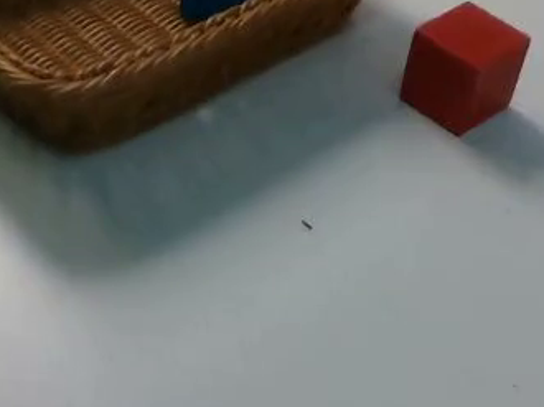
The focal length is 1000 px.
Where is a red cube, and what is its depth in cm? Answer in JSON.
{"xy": [465, 55], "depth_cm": 57.8}
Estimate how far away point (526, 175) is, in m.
0.584
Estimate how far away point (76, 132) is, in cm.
56.7
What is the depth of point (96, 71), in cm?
53.2
